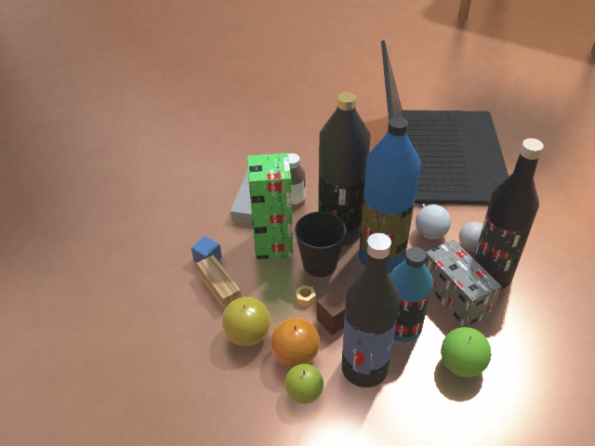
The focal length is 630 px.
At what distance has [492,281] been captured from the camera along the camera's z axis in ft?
3.43

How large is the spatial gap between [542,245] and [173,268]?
27.75 inches

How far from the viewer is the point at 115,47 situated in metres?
1.75

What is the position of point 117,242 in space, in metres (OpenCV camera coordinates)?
(-0.351, 0.039, 1.225)

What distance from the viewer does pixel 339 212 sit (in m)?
1.15

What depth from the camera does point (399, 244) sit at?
1.11m

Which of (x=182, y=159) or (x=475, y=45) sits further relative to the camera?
(x=475, y=45)

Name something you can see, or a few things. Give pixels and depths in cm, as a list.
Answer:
- nut (305, 291): 112.4 cm
- laptop (450, 150): 139.0 cm

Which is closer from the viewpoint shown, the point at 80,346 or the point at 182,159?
the point at 80,346

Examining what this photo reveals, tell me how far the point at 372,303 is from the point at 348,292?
4.7 centimetres

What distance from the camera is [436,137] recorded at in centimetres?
142.4

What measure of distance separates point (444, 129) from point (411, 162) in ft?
1.60

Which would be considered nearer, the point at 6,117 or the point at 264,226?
the point at 264,226

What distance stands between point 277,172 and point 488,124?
25.02 inches

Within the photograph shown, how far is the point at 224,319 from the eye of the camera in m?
1.02

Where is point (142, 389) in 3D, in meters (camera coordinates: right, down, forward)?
(-0.247, 0.266, 1.000)

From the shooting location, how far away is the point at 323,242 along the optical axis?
118.4cm

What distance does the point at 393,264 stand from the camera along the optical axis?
3.767 ft
